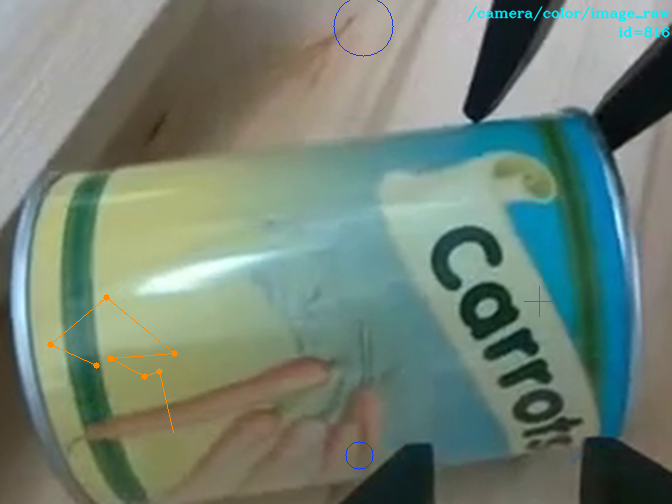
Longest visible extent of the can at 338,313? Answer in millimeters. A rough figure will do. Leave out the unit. 99
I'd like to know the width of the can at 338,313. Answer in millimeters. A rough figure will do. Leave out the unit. 59
